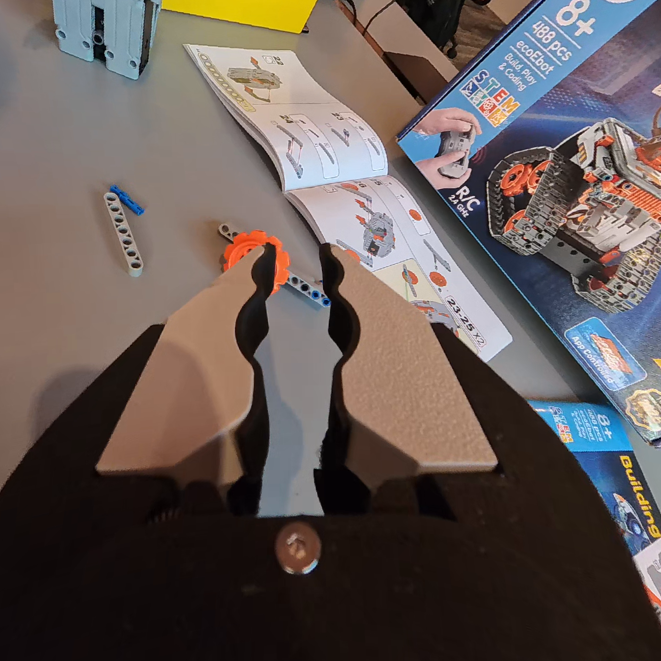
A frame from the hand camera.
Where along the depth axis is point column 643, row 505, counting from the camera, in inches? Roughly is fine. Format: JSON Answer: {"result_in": 12}
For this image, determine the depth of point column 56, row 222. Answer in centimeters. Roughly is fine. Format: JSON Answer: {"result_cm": 20}
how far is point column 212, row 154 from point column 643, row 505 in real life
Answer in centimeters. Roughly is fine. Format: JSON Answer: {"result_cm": 40}
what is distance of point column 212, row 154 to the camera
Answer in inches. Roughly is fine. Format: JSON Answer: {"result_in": 11}
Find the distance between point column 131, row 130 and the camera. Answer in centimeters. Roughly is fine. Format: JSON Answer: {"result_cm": 24}
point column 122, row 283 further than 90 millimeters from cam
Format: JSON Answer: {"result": true}
